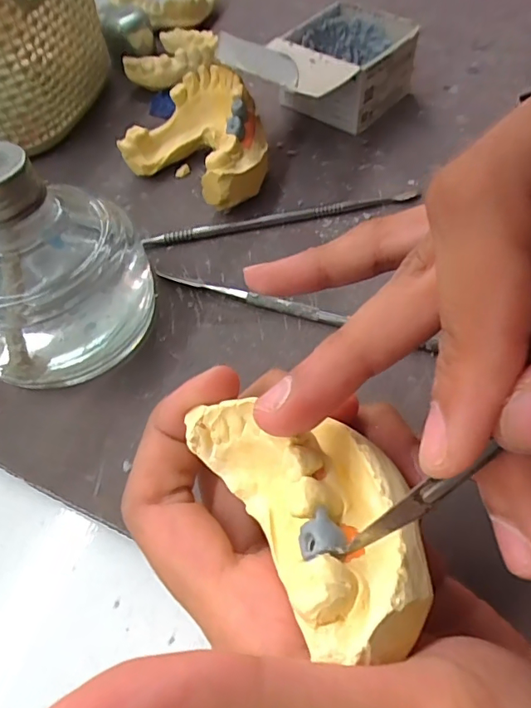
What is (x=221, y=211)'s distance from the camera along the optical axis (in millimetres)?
238

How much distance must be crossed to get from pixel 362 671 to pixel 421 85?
1.024ft

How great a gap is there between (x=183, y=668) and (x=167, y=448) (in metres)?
0.061

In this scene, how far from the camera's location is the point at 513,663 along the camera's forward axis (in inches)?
3.41

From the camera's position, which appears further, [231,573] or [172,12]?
[172,12]

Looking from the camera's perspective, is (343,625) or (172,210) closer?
(343,625)

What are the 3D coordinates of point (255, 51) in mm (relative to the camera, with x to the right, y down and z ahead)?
(-4, -130, 215)

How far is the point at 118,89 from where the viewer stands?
310 millimetres

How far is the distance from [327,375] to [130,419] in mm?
107

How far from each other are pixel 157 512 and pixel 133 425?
0.233ft

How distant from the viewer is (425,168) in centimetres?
25.6

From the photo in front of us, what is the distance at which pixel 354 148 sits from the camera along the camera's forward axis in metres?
0.267

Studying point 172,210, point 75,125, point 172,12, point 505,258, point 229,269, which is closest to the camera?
point 505,258

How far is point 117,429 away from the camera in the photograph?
0.182m

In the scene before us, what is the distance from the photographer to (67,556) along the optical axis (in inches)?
6.29

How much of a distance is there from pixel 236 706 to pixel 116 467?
0.385 feet

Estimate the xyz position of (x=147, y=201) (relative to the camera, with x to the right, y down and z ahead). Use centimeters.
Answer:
(-5.9, -7.7, 25.2)

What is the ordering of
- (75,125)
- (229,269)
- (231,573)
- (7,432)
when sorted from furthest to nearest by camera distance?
(75,125) > (229,269) > (7,432) > (231,573)

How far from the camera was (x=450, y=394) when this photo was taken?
0.260 feet

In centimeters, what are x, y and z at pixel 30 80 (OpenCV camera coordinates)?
(-11.3, -13.2, 24.2)

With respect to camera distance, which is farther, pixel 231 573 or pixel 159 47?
pixel 159 47

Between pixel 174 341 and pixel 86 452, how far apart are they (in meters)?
0.054

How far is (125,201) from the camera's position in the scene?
0.251 m
